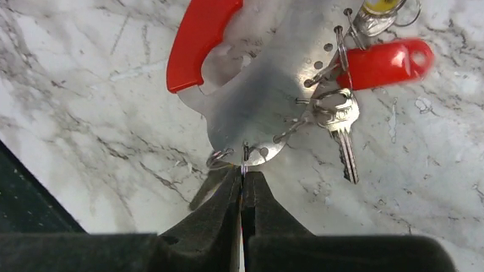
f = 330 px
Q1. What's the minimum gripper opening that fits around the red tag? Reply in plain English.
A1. My estimate is 2.1 cm.

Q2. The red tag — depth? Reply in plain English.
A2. Estimated at 16.9 cm.

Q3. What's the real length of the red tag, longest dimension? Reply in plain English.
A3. Looks like 4.3 cm.

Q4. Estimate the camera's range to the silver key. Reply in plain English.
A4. Roughly 18.3 cm.

